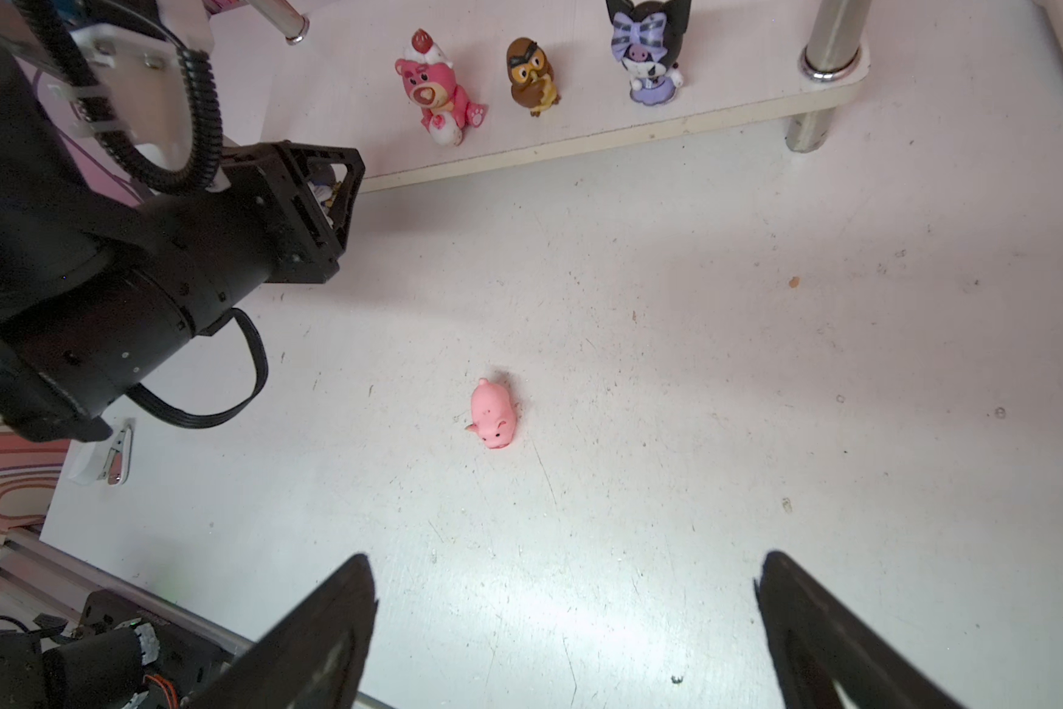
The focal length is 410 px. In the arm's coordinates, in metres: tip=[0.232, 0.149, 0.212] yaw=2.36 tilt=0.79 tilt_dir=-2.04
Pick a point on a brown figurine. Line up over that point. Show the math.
Brown figurine: pixel (529, 66)
Spot straight below the gripper: (654, 507)
Error right in the picture ≈ -0.056 m
Error up in the picture ≈ 0.260 m
Picture right, in the arm's axes = (cos(yaw), sin(yaw)) = (cos(2.36), sin(2.36)) = (-0.710, 0.704)
Picture up, in the arm's axes = (-sin(yaw), cos(yaw)) = (-0.704, -0.710)
Move = error right · picture right + error up · picture up = -0.056 · (-0.710, 0.704) + 0.260 · (-0.704, -0.710) = (-0.143, -0.224) m
New position = tip + move = (0.232, 0.149) + (-0.143, -0.224) = (0.089, -0.075) m
Length of the move = √((-0.143)² + (-0.224)²) = 0.266 m
Lined up already (within 0.02 m)? 0.266 ≥ 0.02, so no
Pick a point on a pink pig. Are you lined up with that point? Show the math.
Pink pig: pixel (492, 413)
Spot straight below the gripper: (654, 507)
Error right in the picture ≈ -0.114 m
Error up in the picture ≈ 0.061 m
Picture right, in the arm's axes = (cos(yaw), sin(yaw)) = (cos(2.36), sin(2.36)) = (-0.710, 0.704)
Picture up, in the arm's axes = (-sin(yaw), cos(yaw)) = (-0.704, -0.710)
Move = error right · picture right + error up · picture up = -0.114 · (-0.710, 0.704) + 0.061 · (-0.704, -0.710) = (0.038, -0.124) m
New position = tip + move = (0.232, 0.149) + (0.038, -0.124) = (0.270, 0.025) m
Length of the move = √(0.038² + (-0.124)²) = 0.130 m
Lined up (within 0.02 m)? 0.130 ≥ 0.02, so no
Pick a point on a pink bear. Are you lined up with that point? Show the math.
Pink bear: pixel (432, 86)
Spot straight below the gripper: (654, 507)
Error right in the picture ≈ -0.127 m
Error up in the picture ≈ 0.261 m
Picture right, in the arm's axes = (cos(yaw), sin(yaw)) = (cos(2.36), sin(2.36)) = (-0.710, 0.704)
Picture up, in the arm's axes = (-sin(yaw), cos(yaw)) = (-0.704, -0.710)
Move = error right · picture right + error up · picture up = -0.127 · (-0.710, 0.704) + 0.261 · (-0.704, -0.710) = (-0.094, -0.275) m
New position = tip + move = (0.232, 0.149) + (-0.094, -0.275) = (0.138, -0.126) m
Length of the move = √((-0.094)² + (-0.275)²) = 0.291 m
Lined up (within 0.02 m)? 0.291 ≥ 0.02, so no
